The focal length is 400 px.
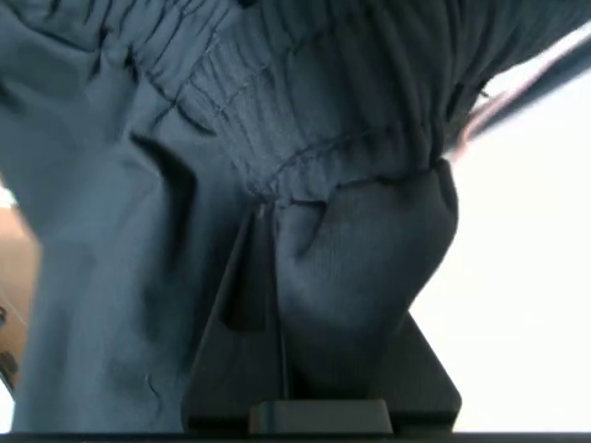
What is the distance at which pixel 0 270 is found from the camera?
0.941 meters

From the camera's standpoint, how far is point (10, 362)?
87.2cm

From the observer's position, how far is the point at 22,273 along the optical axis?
96.6 centimetres

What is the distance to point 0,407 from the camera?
2.234 feet

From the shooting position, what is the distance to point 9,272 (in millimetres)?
950

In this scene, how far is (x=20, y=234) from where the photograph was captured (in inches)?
39.02
